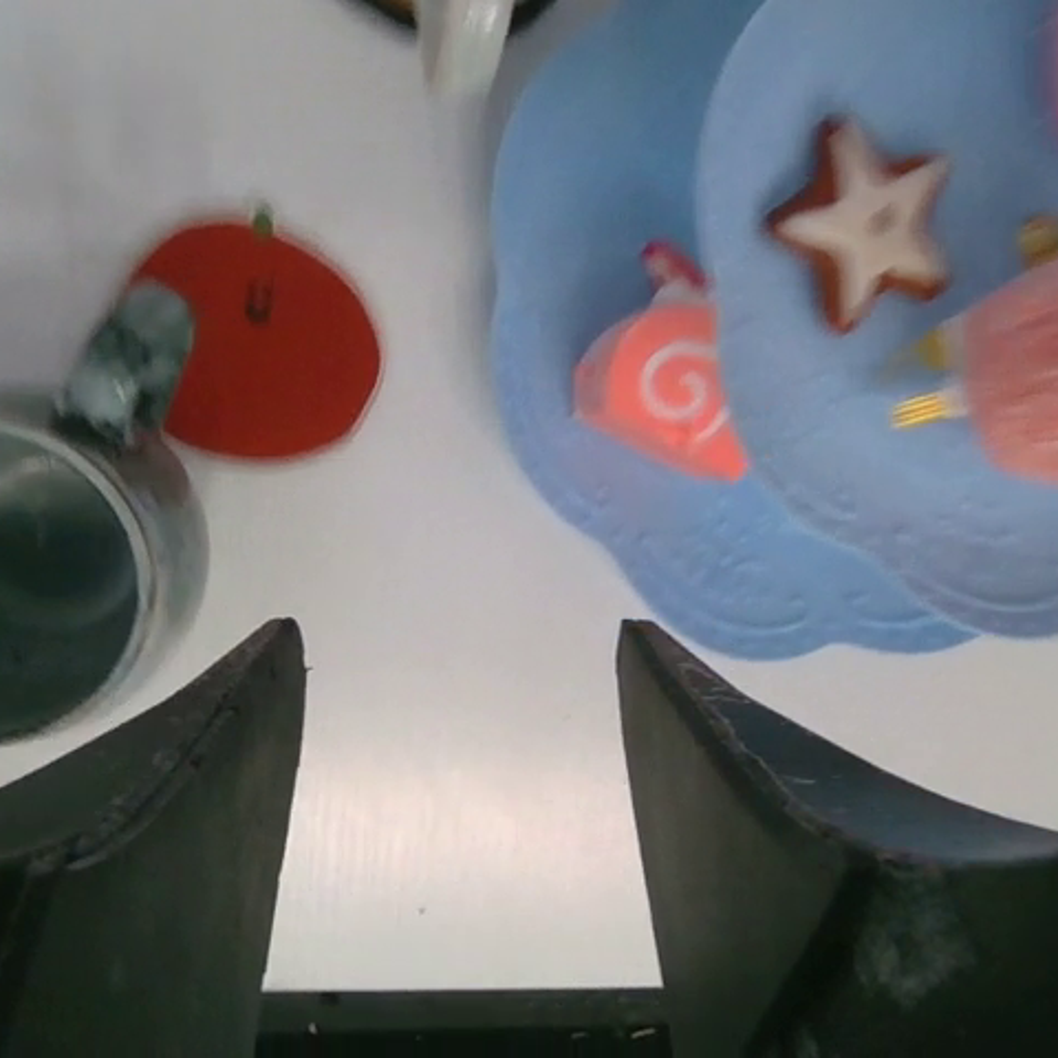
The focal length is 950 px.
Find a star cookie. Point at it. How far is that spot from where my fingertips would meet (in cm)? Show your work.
Where the fingertips would meet: pixel (459, 645), depth ≈ 14.9 cm
Star cookie: pixel (851, 221), depth ≈ 22.6 cm
Forward = object depth − fingertip depth = 22.6 − 14.9 = 7.7 cm
Right of the fingertips ≈ 9.3 cm
Down from the fingertips ≈ -9.2 cm
Distance = √(forward² + right² + down²) = √(7.7² + 9.3² + (-9.2)²) = 15.2 cm
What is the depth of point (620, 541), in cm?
33.1
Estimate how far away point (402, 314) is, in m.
0.320
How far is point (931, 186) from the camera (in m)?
0.232
